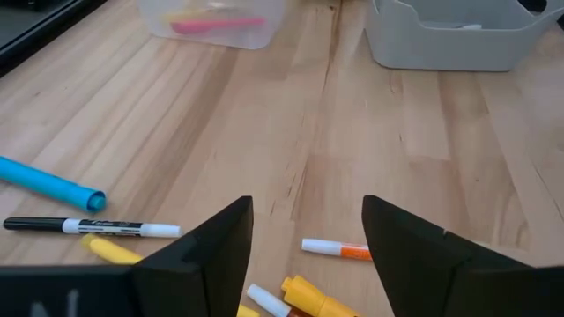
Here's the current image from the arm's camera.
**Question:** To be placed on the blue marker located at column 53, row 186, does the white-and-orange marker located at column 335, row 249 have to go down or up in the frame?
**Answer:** up

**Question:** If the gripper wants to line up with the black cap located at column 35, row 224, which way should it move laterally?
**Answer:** left

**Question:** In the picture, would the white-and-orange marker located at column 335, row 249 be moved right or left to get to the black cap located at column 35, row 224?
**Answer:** left

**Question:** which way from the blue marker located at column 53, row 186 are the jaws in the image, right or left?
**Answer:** right

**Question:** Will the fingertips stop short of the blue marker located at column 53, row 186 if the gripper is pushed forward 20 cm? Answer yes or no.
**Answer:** no

